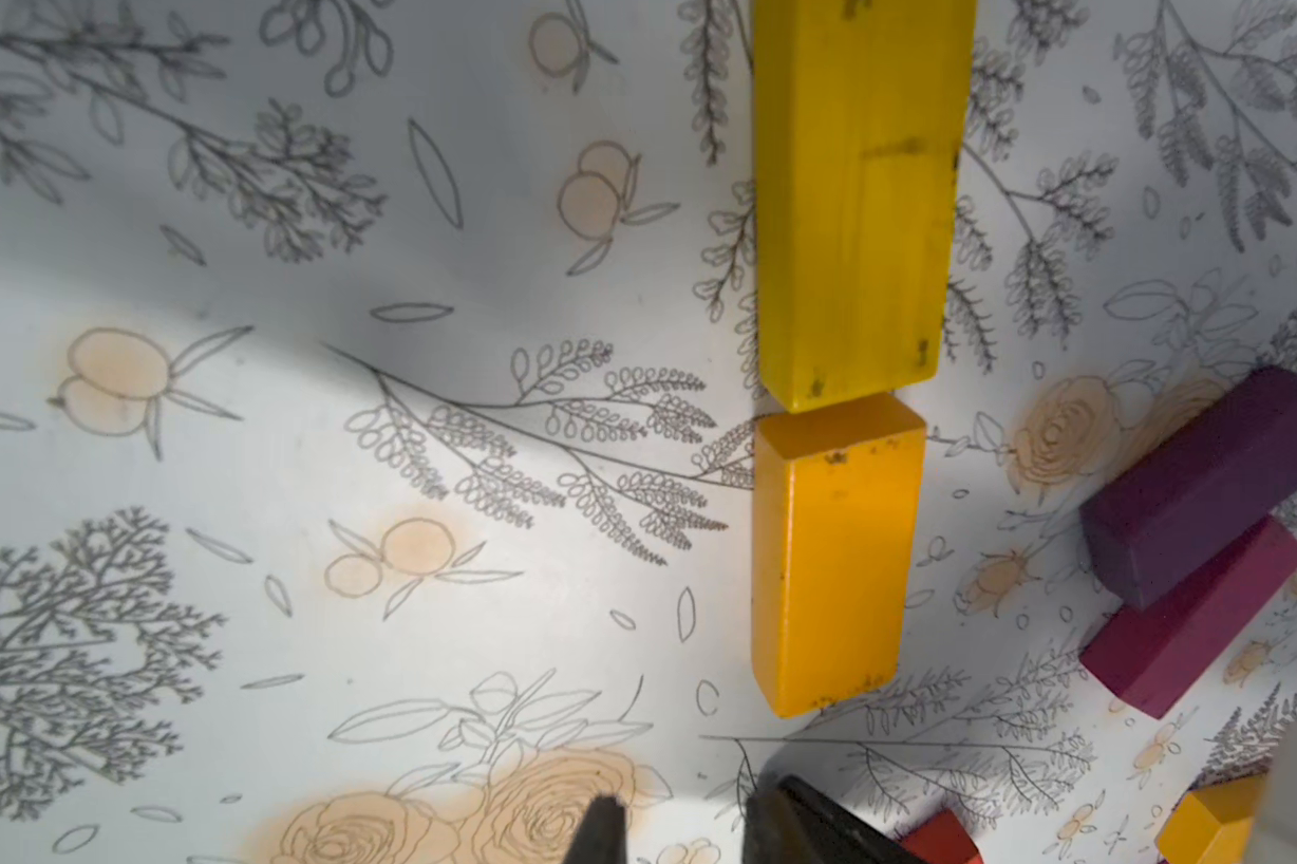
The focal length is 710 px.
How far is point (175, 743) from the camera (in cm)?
12.0
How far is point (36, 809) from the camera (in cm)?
11.6
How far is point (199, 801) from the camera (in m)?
0.126
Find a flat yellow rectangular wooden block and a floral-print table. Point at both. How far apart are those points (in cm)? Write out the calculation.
Flat yellow rectangular wooden block: at (853, 177), depth ≈ 10.3 cm
Floral-print table: at (90, 450), depth ≈ 9.7 cm
Gap in the image plane ≈ 11.2 cm
Depth gap = 10.3 − 9.7 = 0.6 cm
Total distance = √(gap in the image plane² + depth gap²) = √(11.2² + 0.6²) = 11.2 cm
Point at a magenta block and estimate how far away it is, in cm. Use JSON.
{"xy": [1189, 632], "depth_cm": 19.1}
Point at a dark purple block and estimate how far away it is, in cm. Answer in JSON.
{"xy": [1203, 499], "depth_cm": 16.8}
